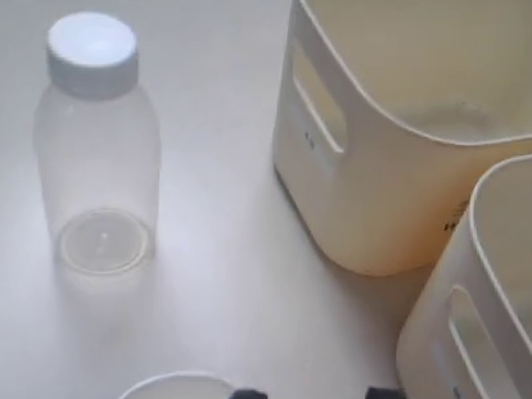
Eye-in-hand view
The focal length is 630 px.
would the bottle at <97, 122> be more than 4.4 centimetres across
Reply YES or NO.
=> YES.
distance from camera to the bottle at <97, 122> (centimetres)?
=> 28.8 centimetres from the camera.
